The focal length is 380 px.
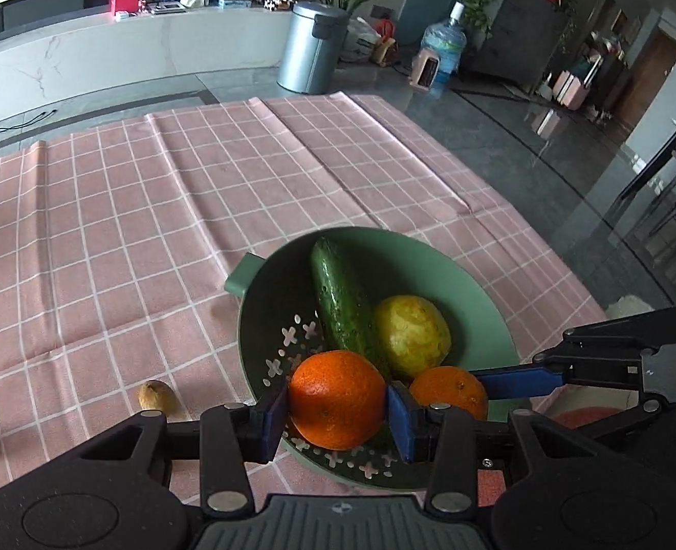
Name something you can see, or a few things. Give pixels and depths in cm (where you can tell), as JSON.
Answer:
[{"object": "grey bin", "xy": [310, 44], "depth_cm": 136.9}, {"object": "green colander bowl", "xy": [486, 300], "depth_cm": 28.2}, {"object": "water bottle", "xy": [443, 49]}]

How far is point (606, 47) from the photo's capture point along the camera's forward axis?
3.314m

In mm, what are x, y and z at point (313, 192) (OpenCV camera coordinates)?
(-28, -95, 436)

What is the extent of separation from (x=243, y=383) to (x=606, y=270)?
66.62 inches

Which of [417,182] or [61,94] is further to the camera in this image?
[61,94]

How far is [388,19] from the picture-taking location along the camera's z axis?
2.000 metres

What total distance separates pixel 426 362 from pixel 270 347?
0.112 meters

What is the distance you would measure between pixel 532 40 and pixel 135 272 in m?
3.388

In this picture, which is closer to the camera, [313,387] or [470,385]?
[313,387]

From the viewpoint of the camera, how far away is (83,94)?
1195 mm

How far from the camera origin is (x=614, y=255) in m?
1.513

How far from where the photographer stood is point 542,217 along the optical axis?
57.18 inches

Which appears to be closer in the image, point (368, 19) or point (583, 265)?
point (583, 265)

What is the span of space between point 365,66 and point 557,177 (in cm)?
127.9

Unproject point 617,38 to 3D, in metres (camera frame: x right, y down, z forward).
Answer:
(3.597, -3.165, 3.220)

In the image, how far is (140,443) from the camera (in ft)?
0.238

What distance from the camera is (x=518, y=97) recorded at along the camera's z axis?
2.845 metres

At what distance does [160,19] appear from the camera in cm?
117.5
